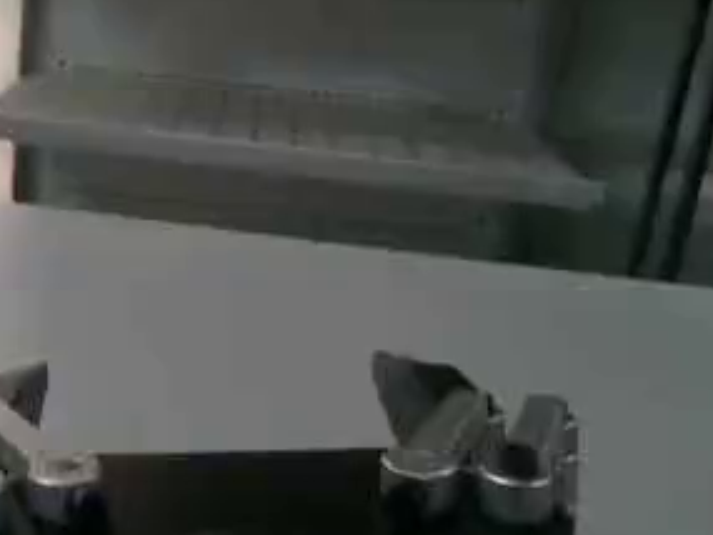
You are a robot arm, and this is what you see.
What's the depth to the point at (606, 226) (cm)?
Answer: 123.7 centimetres.
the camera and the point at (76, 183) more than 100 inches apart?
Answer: No.
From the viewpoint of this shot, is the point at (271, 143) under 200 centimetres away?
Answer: Yes.
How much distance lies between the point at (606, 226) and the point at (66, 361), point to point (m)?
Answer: 0.970 metres.
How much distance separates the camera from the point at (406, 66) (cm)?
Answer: 147.9 centimetres.
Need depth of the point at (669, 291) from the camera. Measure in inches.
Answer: 25.5 inches.
